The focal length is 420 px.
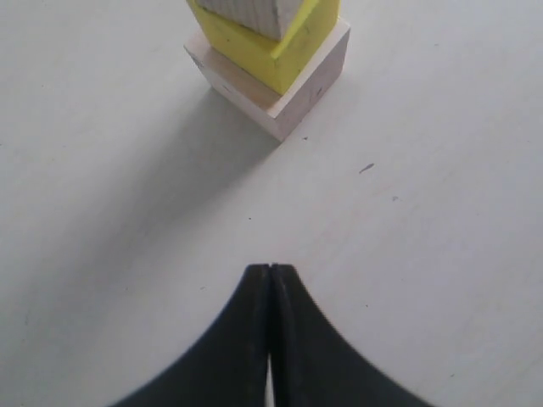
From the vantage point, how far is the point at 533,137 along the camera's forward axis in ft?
1.08

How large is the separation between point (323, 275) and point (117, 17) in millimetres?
289

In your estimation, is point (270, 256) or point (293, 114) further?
point (270, 256)

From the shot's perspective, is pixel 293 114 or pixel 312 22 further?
pixel 293 114

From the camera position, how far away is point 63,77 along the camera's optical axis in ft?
1.23

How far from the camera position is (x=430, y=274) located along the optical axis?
1.068ft

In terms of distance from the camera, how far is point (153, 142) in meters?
0.36

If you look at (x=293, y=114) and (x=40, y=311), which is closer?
(x=293, y=114)

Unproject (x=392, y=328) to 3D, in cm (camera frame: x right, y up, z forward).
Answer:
(9.4, -11.1, 32.4)

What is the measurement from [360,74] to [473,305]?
203mm

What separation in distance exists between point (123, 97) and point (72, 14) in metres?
0.09

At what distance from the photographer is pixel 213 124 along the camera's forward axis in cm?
35.7

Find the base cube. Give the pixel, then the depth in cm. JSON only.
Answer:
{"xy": [295, 86], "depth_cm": 27.1}

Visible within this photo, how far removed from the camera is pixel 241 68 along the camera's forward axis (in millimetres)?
277

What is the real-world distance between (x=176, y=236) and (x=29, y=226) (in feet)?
0.43

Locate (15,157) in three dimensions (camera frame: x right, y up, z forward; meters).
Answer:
(-0.224, 0.024, 0.371)

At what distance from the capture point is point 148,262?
0.35 m

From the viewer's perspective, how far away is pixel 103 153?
0.36 m
